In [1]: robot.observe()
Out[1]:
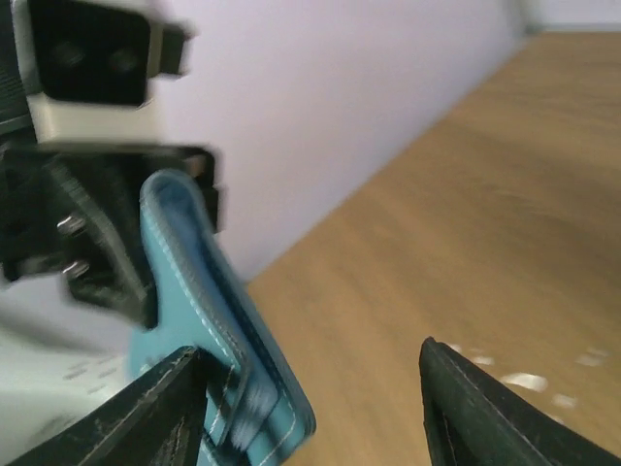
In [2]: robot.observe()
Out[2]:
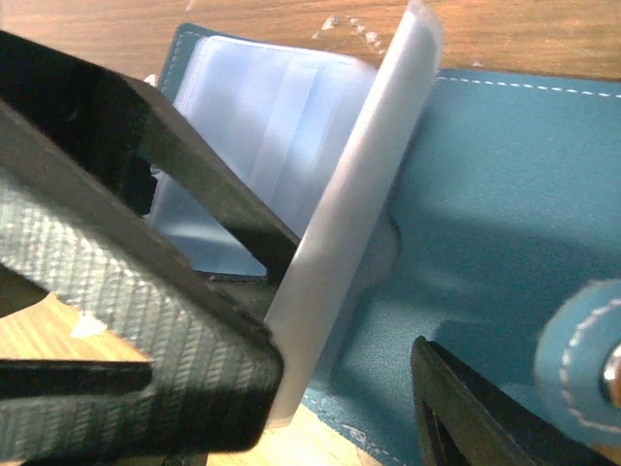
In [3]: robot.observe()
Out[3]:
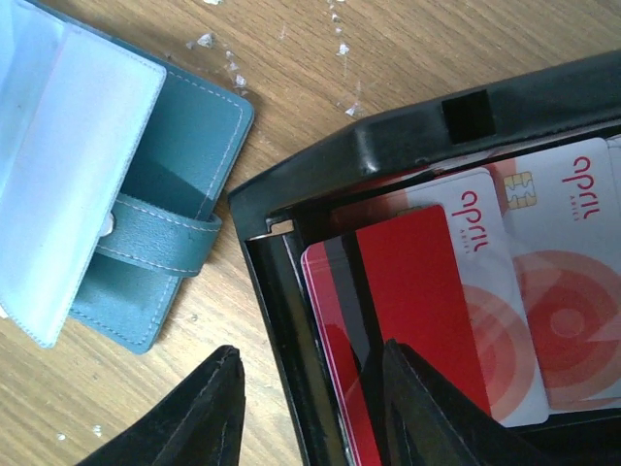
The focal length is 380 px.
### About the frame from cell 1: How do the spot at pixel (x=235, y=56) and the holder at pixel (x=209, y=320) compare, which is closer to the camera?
the holder at pixel (x=209, y=320)

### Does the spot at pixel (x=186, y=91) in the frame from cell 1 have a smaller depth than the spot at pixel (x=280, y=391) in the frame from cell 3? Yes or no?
no

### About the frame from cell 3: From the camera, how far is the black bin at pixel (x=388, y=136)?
5.7 centimetres

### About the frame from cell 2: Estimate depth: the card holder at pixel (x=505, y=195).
9.6 centimetres

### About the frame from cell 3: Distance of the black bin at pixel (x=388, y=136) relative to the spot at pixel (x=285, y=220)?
4.4 centimetres

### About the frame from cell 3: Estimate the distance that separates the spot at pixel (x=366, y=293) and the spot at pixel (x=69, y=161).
10.2 centimetres

